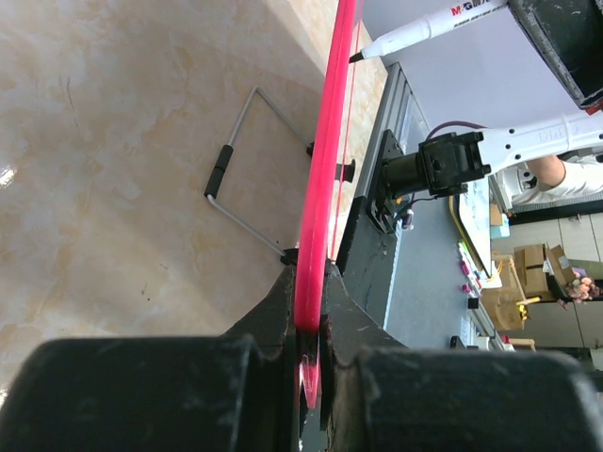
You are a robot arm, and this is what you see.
(1) How far is the spot at (529, 267) from where the picture was taken (metres)? Just the number.
Solution: 3.41
(2) Going by depth from the camera, is the spot at (102, 47) the nearer one relative to the spot at (529, 236)?
Solution: Yes
(3) Looking at this photo, would you say the spot at (438, 82) is nearer to the camera than the spot at (547, 330)?
Solution: Yes
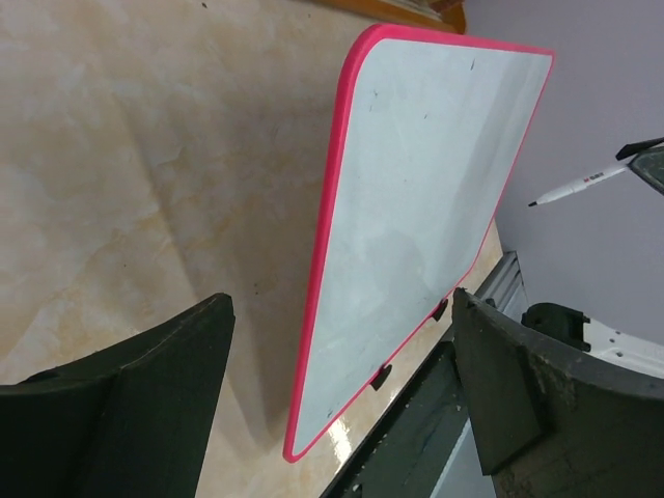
(4) How far is the spot at (332, 225) from where the picture was taken (metres)? Just the number.
Solution: 0.20
(5) Going by depth from the camera, is the spot at (432, 119) the nearer one relative to the spot at (177, 429)?
Solution: No
(6) Looking at this photo, would you say the spot at (75, 51) is nearer to the camera than the spot at (435, 435)?
Solution: Yes
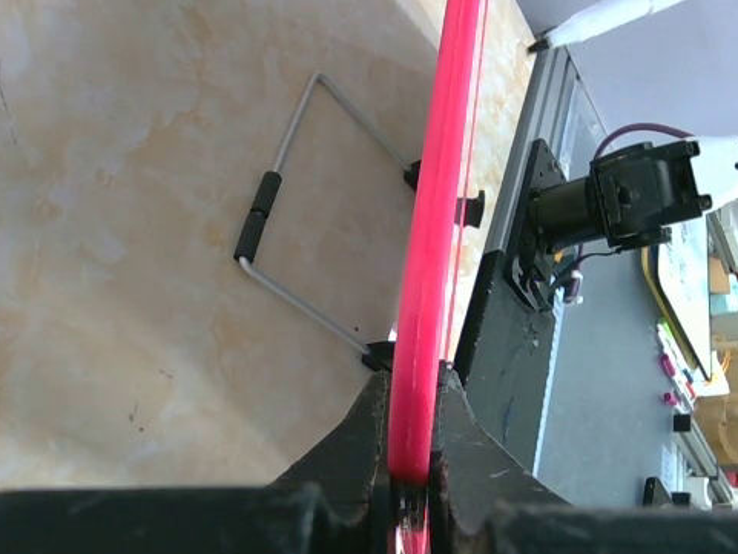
(7) How far is the spot at (728, 211) from where the picture was taken (metres)? Just the number.
Solution: 1.39
(8) Going by depth from the camera, is the spot at (260, 125) the nearer one relative to the spot at (45, 435)?
Solution: No
(9) Looking at this photo, would you say the spot at (310, 306) is nearer to the camera than the spot at (335, 102)?
Solution: Yes
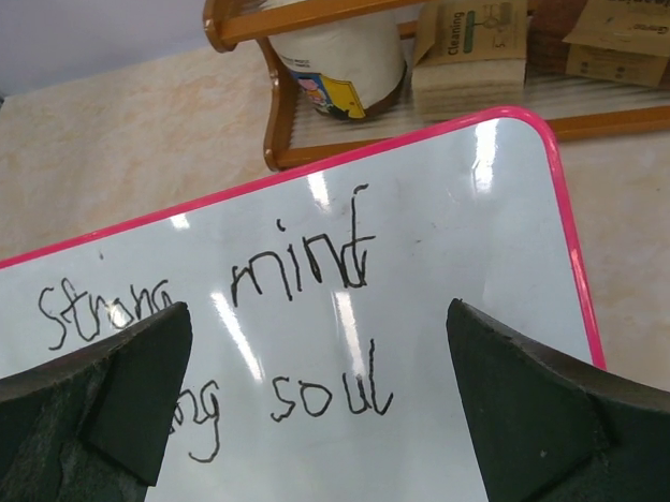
(10) How far is the spot at (226, 137) from where the picture was taken (metres)? Just the number.
Solution: 0.55
(11) Going by depth from the camera, is the spot at (545, 284) the nearer one relative to the spot at (82, 97)?
Solution: Yes
(12) Looking at this photo, would you say the spot at (503, 337) is nearer to the camera than the spot at (594, 141)?
Solution: Yes
